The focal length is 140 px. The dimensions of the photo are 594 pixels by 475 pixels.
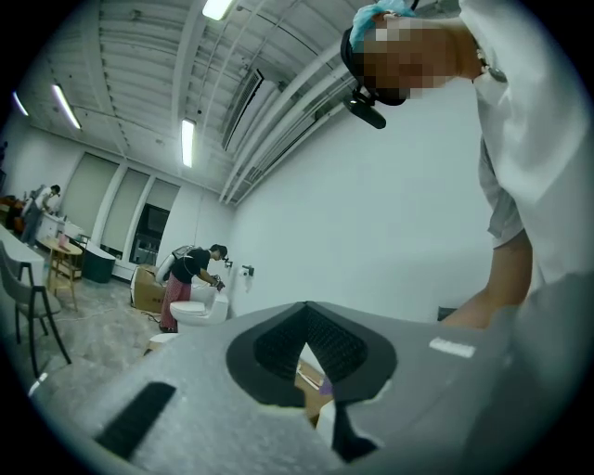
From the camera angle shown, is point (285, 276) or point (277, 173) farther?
point (277, 173)

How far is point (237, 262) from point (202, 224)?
189.8cm

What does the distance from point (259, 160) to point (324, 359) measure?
2.359 m

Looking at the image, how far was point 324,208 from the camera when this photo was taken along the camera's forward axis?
0.911 meters

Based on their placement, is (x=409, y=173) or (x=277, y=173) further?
(x=277, y=173)

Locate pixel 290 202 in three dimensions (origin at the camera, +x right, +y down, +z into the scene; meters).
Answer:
(-0.092, -0.307, 1.290)

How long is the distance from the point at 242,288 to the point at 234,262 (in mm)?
813

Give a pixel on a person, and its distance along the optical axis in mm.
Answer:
[187,276], 1593 mm

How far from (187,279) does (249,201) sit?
5.765 feet

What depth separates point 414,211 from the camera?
0.473 meters

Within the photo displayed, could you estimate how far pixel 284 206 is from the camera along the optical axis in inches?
54.11

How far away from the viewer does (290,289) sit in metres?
0.945

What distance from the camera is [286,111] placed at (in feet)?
3.891

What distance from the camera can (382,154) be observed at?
64.9cm

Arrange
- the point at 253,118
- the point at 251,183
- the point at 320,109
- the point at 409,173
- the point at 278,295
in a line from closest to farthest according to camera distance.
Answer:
the point at 409,173
the point at 278,295
the point at 320,109
the point at 253,118
the point at 251,183

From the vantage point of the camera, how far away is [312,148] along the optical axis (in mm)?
1287

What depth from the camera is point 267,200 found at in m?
1.817

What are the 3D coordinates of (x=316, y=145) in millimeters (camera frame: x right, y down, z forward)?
(152, -903, 1254)
